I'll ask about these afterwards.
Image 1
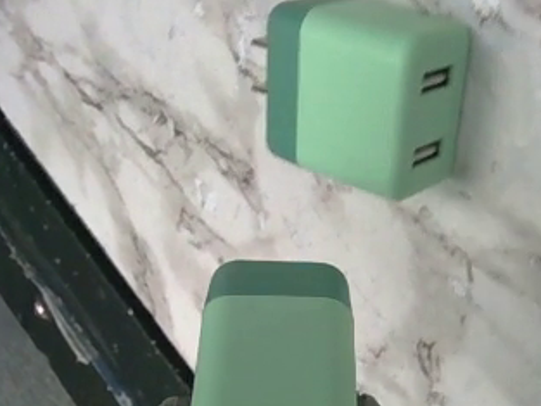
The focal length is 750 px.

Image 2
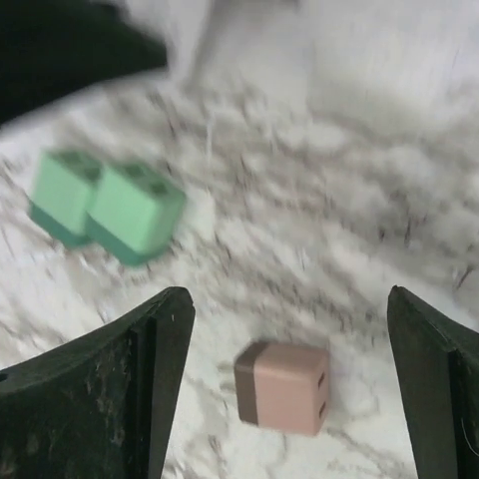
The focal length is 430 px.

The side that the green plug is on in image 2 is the left.
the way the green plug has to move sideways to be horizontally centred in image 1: left.
